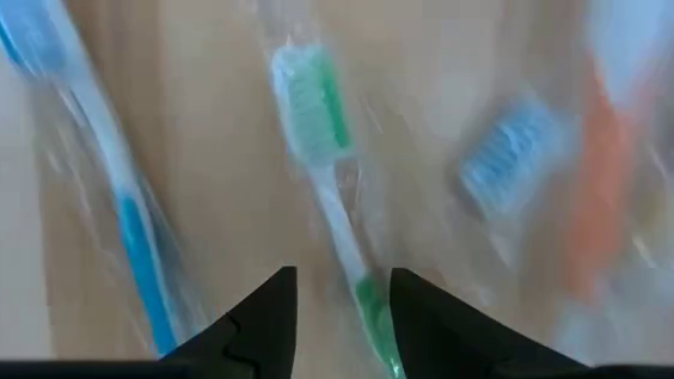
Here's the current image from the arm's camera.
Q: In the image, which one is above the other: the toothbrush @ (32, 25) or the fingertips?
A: the toothbrush @ (32, 25)
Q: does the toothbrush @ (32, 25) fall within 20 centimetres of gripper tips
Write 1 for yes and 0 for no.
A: 1
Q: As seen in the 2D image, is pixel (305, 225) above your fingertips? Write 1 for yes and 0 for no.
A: 1
